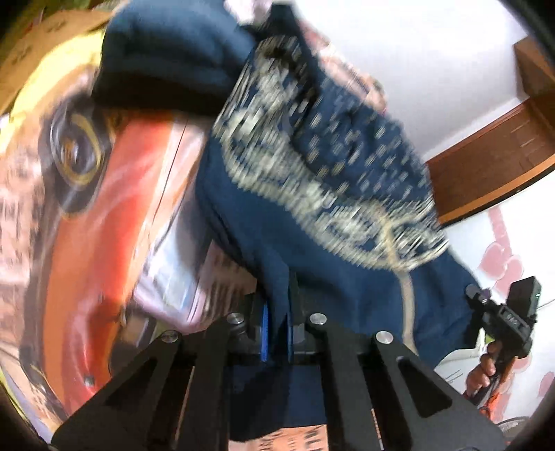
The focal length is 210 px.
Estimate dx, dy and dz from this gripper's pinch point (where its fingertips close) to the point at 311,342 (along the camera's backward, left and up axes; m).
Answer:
(0.060, -0.013, -0.010)

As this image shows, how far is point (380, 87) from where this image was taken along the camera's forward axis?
707 mm

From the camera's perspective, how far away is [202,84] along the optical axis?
178 mm

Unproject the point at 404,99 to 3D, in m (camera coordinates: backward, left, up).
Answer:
(-1.335, -1.068, 1.052)

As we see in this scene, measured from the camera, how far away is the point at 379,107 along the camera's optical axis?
705mm

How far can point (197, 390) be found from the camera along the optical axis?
42 mm

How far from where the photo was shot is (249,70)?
0.524ft

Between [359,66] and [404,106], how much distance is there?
0.582 m

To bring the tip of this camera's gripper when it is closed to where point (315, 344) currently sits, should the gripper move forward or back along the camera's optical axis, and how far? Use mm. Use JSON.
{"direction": "back", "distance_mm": 61}

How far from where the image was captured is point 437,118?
142.5 cm

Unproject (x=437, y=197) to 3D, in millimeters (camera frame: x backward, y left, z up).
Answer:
(-1688, -1588, 259)

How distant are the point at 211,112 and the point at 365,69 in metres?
1.563

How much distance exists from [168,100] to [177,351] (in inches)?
9.53

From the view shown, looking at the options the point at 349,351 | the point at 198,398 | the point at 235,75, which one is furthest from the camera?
the point at 235,75

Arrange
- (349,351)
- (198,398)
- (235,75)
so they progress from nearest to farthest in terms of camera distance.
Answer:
(198,398) → (349,351) → (235,75)

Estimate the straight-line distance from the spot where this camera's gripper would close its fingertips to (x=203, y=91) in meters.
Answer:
0.203

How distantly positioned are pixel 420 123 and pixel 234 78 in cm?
211.0

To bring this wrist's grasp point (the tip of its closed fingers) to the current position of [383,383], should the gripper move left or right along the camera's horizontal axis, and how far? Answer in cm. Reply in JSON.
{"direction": "right", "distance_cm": 3.3}

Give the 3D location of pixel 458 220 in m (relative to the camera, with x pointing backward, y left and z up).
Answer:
(-1.015, -1.170, 0.019)

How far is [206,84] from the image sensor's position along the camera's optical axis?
179 millimetres

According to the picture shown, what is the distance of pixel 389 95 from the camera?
1338mm

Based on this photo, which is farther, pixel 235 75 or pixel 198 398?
pixel 235 75

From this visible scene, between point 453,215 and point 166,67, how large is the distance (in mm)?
1529

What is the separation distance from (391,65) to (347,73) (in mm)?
1025

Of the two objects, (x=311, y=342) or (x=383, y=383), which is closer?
(x=383, y=383)

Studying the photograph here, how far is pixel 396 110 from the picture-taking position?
4.811 ft

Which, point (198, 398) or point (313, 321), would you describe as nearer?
point (198, 398)
